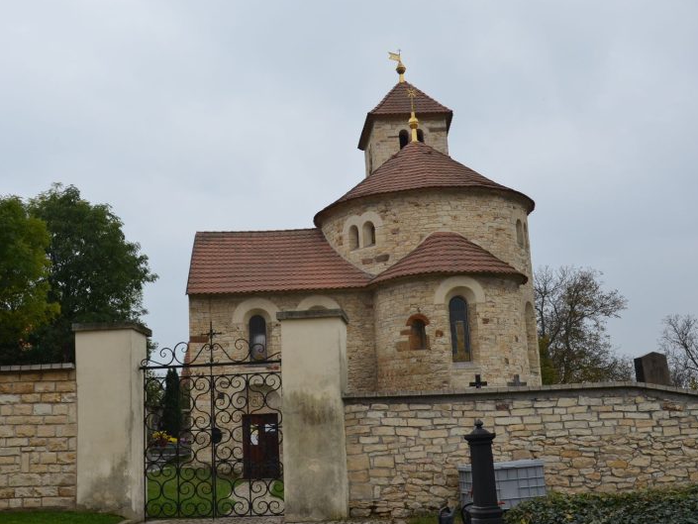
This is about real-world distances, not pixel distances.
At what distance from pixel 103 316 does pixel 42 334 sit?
3.00 m

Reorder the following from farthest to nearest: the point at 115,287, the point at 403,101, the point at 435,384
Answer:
the point at 115,287 → the point at 403,101 → the point at 435,384

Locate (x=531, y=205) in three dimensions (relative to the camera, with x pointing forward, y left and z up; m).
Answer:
(25.30, -5.90, 1.83)

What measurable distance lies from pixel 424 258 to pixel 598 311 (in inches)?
856

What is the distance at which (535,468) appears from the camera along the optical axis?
422 inches

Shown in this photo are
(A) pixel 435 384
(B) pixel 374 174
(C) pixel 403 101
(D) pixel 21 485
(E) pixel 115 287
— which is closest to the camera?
(D) pixel 21 485

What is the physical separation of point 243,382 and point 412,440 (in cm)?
1042

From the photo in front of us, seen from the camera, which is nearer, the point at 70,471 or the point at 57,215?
the point at 70,471

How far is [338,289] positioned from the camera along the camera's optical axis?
22.8 metres

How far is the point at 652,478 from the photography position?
11.2 metres

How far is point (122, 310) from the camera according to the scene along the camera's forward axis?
38.2 metres

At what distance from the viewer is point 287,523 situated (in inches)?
416

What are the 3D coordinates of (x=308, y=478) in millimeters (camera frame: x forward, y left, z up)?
(10800, 575, -3062)

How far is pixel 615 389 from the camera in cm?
1141

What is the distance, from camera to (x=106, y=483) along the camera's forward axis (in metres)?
10.5

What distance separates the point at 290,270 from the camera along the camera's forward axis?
926 inches

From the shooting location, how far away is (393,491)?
11.0m

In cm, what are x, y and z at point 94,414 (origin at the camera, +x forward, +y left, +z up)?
(1068, 361, -217)

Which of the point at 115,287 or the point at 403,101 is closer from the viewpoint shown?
the point at 403,101

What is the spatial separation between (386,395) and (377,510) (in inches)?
63.5

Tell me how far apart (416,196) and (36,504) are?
50.2ft

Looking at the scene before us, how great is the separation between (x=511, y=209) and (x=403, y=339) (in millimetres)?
6079
